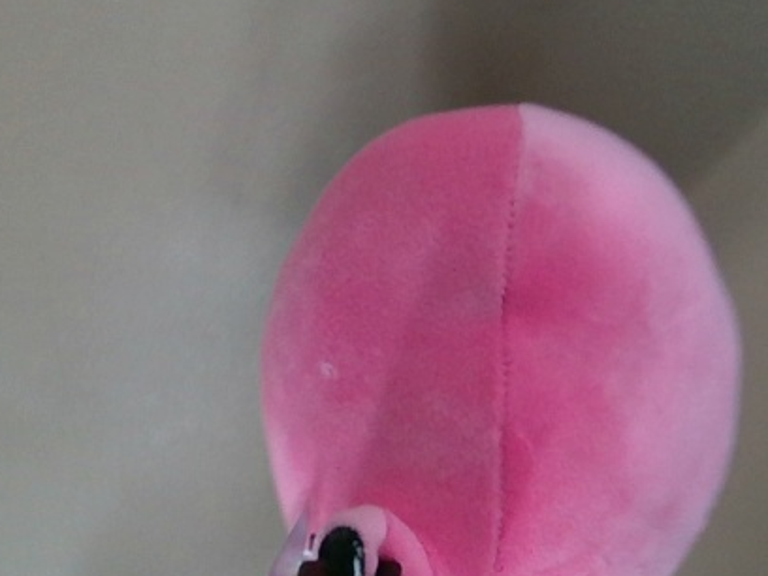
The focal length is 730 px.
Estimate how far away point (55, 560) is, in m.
0.583
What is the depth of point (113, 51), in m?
0.336
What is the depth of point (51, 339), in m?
0.445
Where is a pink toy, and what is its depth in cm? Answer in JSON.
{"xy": [503, 354], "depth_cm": 17.8}
